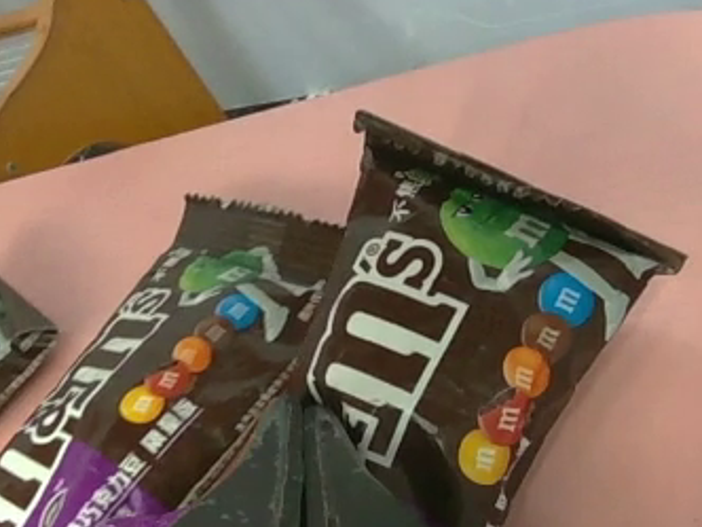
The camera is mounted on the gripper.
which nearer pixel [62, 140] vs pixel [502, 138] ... Pixel [502, 138].
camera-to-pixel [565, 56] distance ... 20.7 cm.
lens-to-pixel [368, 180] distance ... 14.4 cm.
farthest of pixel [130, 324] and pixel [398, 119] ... Pixel [398, 119].
